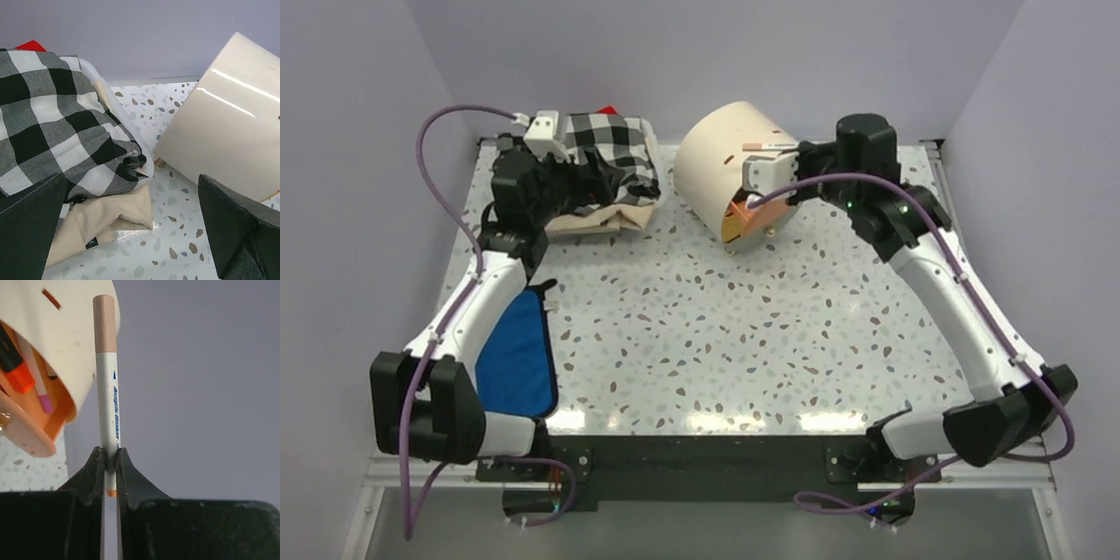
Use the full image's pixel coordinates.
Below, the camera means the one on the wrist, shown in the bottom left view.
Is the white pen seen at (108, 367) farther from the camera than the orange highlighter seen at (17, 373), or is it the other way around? orange highlighter
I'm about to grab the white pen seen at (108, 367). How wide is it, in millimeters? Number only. 11
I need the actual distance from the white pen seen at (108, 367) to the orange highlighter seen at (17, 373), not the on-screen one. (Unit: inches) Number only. 7.0
